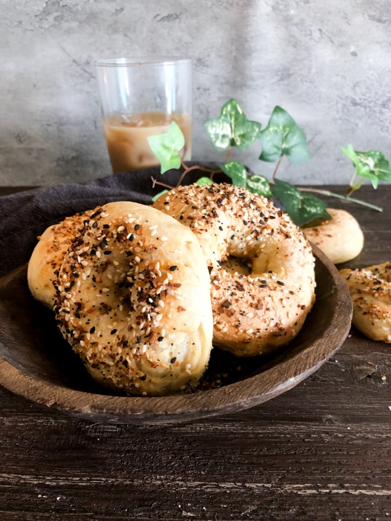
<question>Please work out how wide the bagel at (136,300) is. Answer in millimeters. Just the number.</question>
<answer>101</answer>
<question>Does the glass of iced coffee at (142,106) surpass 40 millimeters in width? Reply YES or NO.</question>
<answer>YES</answer>
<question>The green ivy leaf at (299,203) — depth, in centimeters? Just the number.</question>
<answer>45.8</answer>
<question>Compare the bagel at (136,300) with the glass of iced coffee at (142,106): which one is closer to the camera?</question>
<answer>bagel</answer>
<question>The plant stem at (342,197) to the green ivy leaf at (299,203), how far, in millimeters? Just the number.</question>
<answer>79</answer>
